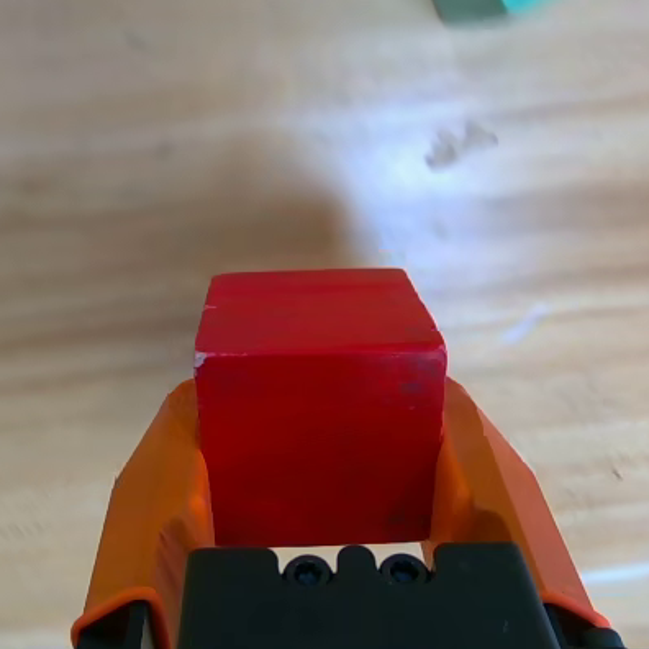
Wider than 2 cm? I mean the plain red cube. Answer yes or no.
Yes
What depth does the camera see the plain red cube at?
11 cm
